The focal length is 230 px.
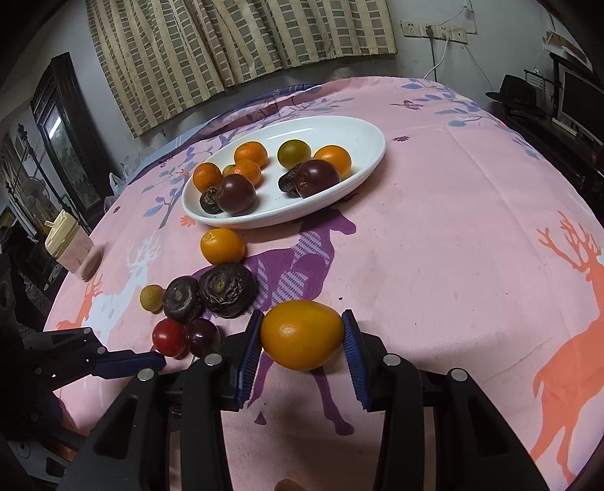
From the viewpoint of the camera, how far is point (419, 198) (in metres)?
0.189

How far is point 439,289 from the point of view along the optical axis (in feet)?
0.437

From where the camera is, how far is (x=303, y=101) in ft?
1.658

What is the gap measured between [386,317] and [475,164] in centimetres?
21.2

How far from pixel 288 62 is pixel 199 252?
981 millimetres

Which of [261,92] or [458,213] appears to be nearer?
[458,213]

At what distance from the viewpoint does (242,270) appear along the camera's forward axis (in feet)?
0.555

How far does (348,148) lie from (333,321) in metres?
0.252

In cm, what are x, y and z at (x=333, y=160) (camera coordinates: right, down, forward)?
(2.8, -9.2, 20.7)

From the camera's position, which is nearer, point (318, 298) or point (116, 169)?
point (318, 298)

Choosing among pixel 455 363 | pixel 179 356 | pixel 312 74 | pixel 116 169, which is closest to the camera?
pixel 455 363

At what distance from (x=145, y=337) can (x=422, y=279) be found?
0.794 feet

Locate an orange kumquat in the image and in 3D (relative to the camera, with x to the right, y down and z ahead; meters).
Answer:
[301,334], at (-0.001, 0.034, 0.097)

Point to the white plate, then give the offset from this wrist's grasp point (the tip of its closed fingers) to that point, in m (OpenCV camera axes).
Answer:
(362,132), offset (0.078, -0.201, 0.140)

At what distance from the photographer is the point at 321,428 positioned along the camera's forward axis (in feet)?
0.336

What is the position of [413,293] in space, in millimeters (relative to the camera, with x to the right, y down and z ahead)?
(71, 23, 139)

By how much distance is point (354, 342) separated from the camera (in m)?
0.094

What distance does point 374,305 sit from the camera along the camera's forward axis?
14.3cm

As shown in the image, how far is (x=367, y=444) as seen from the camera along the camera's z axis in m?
0.090

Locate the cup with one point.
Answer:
(70, 249)
